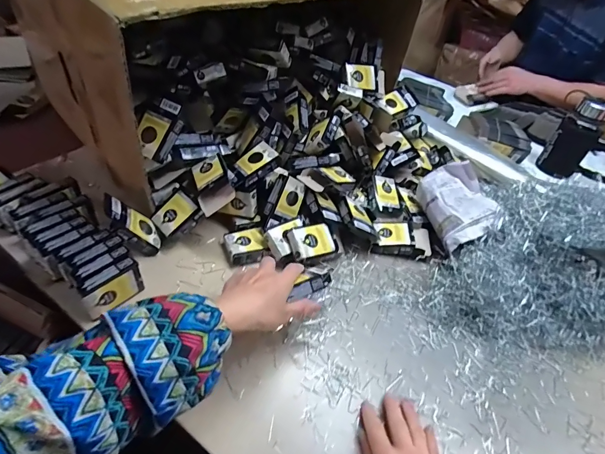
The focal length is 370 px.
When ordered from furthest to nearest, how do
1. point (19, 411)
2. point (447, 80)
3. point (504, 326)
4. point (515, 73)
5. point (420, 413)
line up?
point (447, 80) → point (515, 73) → point (504, 326) → point (420, 413) → point (19, 411)

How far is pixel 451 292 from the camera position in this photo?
535 mm

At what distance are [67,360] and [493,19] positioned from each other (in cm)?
230.9

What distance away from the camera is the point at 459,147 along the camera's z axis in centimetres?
80.3

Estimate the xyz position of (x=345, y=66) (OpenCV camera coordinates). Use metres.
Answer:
(0.083, -0.310, 0.705)

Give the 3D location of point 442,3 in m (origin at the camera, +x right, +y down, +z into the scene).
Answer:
(0.901, -1.439, 2.354)

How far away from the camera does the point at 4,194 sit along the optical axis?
20.97 inches

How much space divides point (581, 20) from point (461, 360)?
1.161 meters

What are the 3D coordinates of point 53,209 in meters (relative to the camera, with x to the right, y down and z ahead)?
(-0.358, -0.026, 0.525)

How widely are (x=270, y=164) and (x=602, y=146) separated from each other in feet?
3.062

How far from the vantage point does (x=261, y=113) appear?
0.593m

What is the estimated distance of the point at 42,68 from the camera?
745mm

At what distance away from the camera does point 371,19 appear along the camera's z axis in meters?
0.729

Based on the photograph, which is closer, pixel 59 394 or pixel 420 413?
pixel 59 394

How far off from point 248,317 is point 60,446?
0.558 feet

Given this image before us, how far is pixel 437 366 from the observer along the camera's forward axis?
47.8 cm

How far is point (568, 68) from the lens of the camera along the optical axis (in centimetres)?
112.4

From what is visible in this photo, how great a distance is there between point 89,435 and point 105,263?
25.3 centimetres

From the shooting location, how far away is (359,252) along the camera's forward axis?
60.2 cm

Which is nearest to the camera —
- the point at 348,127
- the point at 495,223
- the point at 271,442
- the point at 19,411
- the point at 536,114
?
the point at 19,411

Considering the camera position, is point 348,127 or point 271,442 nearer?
point 271,442

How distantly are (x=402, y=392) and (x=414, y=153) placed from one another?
1.401 feet

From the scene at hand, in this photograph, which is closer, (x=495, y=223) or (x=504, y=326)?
(x=504, y=326)
